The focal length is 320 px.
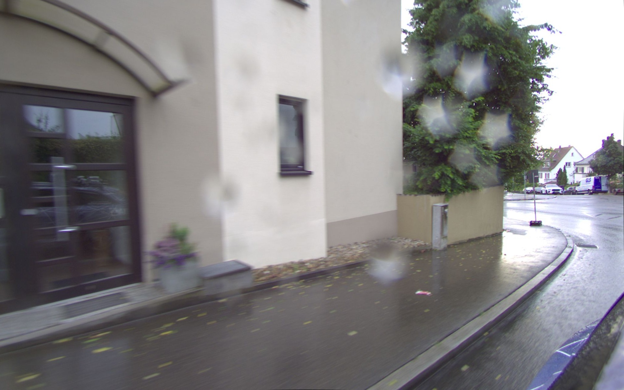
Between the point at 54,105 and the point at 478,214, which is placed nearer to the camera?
the point at 54,105

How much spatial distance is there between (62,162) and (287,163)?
3.12 meters

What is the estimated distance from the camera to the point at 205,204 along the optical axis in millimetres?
4390

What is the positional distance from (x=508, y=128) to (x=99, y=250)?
1175 cm

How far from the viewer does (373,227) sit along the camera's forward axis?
789cm

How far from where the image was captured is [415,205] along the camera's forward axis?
827 cm

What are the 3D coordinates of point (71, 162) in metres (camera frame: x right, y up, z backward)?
(-2.54, 0.29, -3.45)

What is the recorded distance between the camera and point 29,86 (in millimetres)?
3177

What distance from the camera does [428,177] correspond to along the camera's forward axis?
338 inches

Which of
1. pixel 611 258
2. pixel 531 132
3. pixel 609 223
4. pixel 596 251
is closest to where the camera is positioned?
pixel 611 258

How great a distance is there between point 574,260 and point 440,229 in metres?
2.88

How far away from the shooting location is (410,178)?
30.7 ft

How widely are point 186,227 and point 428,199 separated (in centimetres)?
597

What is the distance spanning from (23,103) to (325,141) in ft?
15.6

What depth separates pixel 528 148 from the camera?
10699mm

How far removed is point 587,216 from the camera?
782 inches

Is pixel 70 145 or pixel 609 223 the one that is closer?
pixel 70 145

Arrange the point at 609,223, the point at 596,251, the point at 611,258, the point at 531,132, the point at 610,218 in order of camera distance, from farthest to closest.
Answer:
the point at 610,218 > the point at 609,223 > the point at 531,132 > the point at 596,251 > the point at 611,258

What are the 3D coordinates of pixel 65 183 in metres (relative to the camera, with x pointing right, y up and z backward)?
(-2.48, 0.08, -3.31)

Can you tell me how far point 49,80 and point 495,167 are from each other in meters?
11.7

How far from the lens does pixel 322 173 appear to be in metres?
5.95

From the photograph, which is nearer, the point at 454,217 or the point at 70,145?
the point at 70,145

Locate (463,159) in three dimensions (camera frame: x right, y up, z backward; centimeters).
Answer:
(420, 82, -871)
